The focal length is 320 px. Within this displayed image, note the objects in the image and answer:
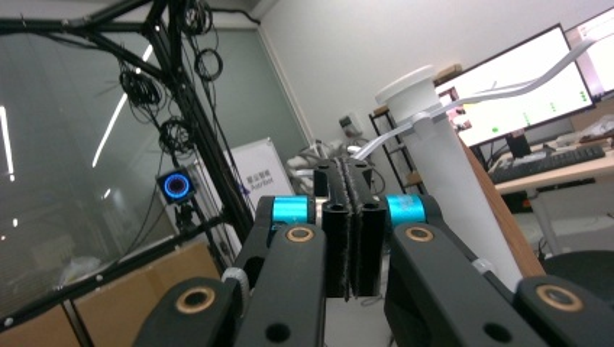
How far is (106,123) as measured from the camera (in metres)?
2.612

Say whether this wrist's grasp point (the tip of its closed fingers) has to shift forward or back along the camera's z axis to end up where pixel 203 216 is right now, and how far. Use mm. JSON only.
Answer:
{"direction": "forward", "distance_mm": 1309}

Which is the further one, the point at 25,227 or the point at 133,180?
the point at 133,180

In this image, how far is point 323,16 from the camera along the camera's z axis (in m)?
3.302

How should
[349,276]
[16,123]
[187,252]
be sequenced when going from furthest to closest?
[16,123]
[187,252]
[349,276]

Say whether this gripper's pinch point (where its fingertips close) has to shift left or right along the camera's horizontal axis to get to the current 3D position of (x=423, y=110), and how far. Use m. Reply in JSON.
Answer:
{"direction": "right", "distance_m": 0.035}

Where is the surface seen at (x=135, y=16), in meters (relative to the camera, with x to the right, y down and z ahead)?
(-0.845, -0.768, 1.533)

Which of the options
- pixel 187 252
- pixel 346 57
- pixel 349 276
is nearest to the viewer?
pixel 349 276

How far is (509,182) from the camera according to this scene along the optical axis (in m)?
1.300

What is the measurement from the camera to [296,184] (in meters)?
2.901

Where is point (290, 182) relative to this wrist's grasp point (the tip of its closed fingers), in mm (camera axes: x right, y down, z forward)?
(-156, 82, 2593)

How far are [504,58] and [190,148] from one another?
143.5 cm

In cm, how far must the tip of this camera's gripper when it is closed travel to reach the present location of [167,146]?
144.3

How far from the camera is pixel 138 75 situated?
4.650 ft

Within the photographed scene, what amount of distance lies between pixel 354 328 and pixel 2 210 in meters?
2.449

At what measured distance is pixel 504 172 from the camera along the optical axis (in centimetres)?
136.8

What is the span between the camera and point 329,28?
3299 mm

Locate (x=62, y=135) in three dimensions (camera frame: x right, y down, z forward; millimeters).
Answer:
(-1883, -288, 2404)

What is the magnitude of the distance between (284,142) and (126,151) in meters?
1.606

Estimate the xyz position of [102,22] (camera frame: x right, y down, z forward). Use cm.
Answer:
(-86.2, -63.1, 130.9)

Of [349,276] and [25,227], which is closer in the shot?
[349,276]

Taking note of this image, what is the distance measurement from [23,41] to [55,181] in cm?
113.8

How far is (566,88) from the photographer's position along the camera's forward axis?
1244mm

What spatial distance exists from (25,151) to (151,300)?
1.487 m

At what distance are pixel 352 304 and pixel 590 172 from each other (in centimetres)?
165.5

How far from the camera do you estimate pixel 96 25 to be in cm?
130.6

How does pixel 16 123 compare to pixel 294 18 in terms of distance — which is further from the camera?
pixel 294 18
